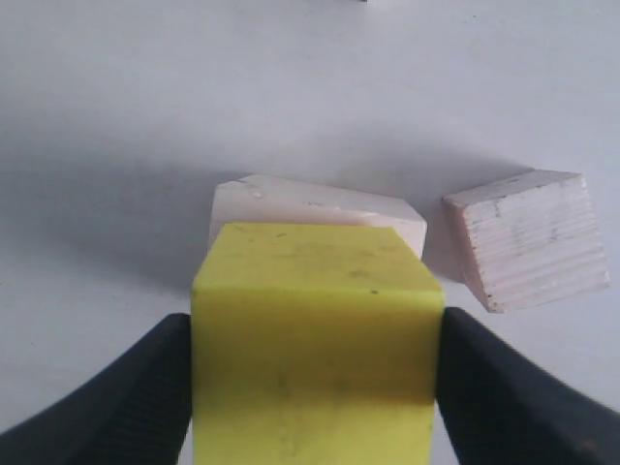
Question: In which direction and by how much should the end effector translate sideways to align with the smallest pale cube at x=526, y=234?
1: left by 9.0 cm 2: right by 9.0 cm
Answer: 2

Question: Estimate the straight-line distance from the gripper tips to the bright yellow cube at x=317, y=319.
Answer: 1.9 cm

Question: Estimate how far from the lens the smallest pale cube at x=526, y=234 is.
1: 82.9 cm 2: 40.8 cm 3: 20.1 cm 4: 168.6 cm
Answer: 3

